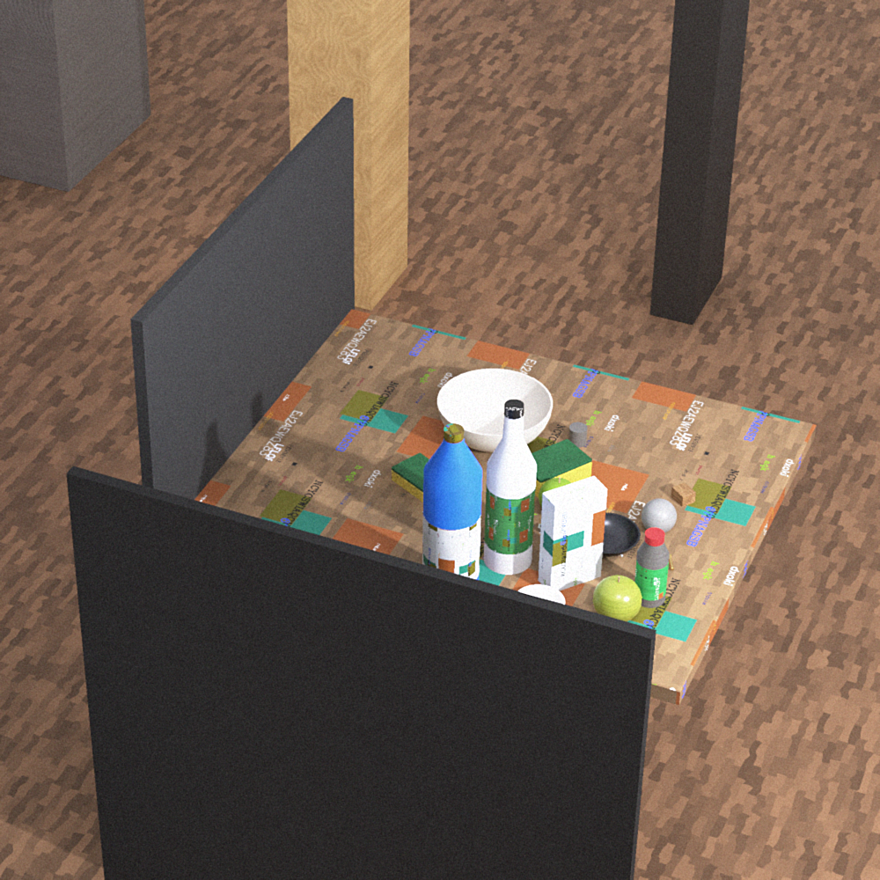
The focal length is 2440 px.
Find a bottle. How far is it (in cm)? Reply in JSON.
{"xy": [509, 497], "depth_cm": 374.3}
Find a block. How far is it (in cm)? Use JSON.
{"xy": [683, 495], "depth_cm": 397.1}
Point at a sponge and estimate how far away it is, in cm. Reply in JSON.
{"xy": [561, 464], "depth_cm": 400.2}
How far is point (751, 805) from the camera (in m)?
4.595
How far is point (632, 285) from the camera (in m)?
6.038
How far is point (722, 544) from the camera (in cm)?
390.4
